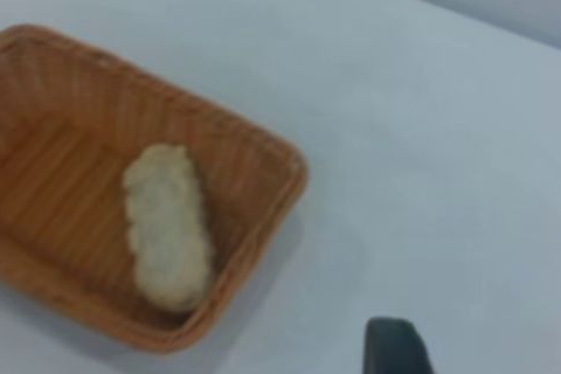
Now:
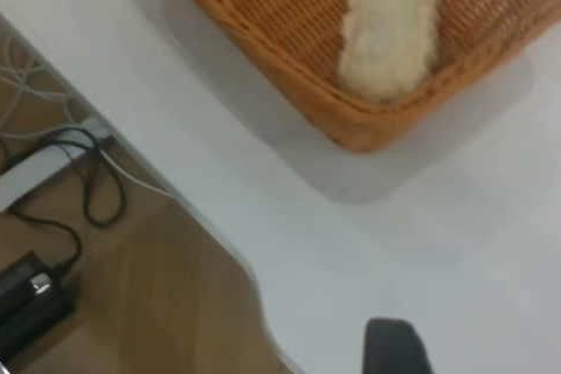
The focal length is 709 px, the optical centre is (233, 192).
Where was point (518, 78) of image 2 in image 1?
[287, 227]
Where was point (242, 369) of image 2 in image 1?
out of view
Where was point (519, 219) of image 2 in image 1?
[321, 355]
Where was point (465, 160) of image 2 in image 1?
[266, 317]
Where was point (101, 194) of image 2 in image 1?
out of view
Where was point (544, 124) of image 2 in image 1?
[318, 261]
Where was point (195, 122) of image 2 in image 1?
[27, 366]
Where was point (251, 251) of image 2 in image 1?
out of view
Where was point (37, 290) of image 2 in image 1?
out of view
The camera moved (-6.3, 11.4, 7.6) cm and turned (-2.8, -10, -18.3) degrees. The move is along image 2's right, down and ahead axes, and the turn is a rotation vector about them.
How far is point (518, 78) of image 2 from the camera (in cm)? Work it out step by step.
Same point in image 1: (287, 227)
Lens distortion: small
Corrected for the turn = (287, 227) rotated by (2.8, 10, 18.3) degrees = (403, 229)
Shift in y = 229 - 78 = 151 px
Pixels from centre = 229 - 192 = 37 px
Depth = (focal length * move down - pixels from centre * move ahead) / shift = (709 * 11.4 - 37 * 7.6) / 151 = (8082.6 - 281.2) / 151 = 7801.4 / 151 = 51.7 cm
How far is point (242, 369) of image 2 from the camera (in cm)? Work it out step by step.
Same point in image 1: out of view, so can't triangulate
Estimated depth: about 120.0 cm
